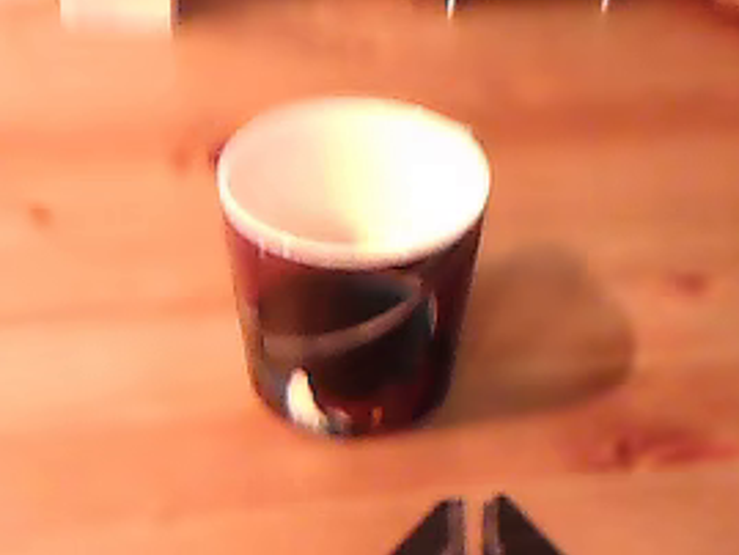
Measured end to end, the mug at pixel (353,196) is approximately 10.9 cm.
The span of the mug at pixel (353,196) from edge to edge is 7.1 cm.
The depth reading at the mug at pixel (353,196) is 41.6 cm.
